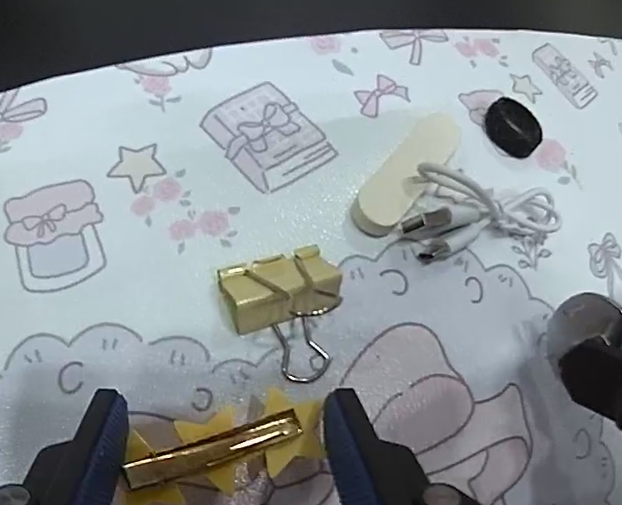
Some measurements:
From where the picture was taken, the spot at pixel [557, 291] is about 17.7 centimetres away.
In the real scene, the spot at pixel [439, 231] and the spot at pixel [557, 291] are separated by 5.5 centimetres, point to point.
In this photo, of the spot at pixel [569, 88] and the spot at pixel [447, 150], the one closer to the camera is the spot at pixel [447, 150].
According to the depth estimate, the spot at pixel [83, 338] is 12.8 centimetres from the camera.
